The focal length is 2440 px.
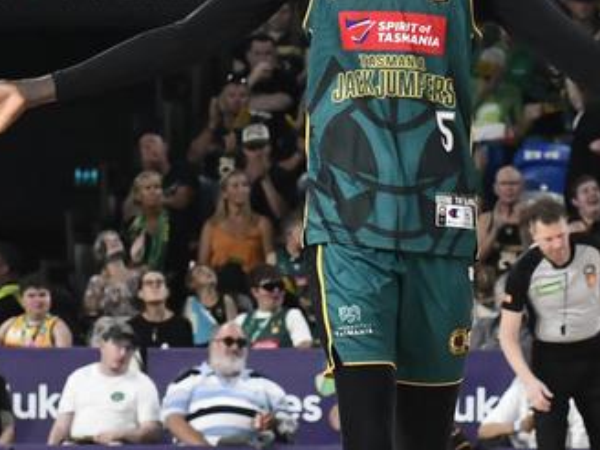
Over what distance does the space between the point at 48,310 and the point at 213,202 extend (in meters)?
2.60

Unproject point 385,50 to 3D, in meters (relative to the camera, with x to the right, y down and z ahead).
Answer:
(0.23, -0.48, 6.75)

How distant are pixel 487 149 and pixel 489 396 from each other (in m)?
3.59

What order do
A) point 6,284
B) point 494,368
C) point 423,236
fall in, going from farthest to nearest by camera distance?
1. point 6,284
2. point 494,368
3. point 423,236

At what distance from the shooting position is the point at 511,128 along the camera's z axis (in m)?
20.2

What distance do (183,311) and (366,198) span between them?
39.4ft

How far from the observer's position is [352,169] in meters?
6.74

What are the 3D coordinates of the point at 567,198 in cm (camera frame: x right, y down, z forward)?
(206, -20, 1872)

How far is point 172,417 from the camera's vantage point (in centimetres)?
1679

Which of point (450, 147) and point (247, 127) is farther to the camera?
point (247, 127)

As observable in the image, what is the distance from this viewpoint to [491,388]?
55.2 ft

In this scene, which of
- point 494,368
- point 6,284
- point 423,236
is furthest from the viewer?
point 6,284

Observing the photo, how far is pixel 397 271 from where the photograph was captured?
674 cm

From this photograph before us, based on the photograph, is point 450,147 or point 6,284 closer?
point 450,147

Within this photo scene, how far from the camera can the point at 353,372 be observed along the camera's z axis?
668 centimetres

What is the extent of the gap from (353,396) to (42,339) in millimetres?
11663

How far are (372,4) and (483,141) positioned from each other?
43.5 feet

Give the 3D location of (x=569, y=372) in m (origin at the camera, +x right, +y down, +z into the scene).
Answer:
(1.54, 0.84, 13.96)

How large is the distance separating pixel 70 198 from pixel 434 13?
2028 cm

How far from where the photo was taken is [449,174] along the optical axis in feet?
22.2

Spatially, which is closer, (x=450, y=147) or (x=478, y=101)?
(x=450, y=147)

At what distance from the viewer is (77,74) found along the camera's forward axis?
673cm

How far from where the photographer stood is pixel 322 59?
685cm
